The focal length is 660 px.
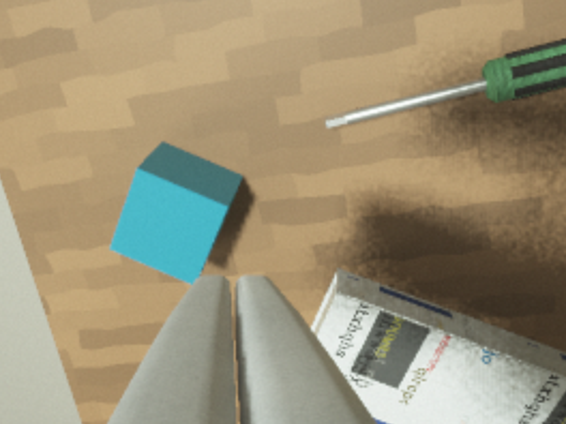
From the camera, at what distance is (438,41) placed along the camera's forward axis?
31.3 centimetres

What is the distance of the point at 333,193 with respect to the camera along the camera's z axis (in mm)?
345

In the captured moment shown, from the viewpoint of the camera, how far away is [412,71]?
31.9 centimetres

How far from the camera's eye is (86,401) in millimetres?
413
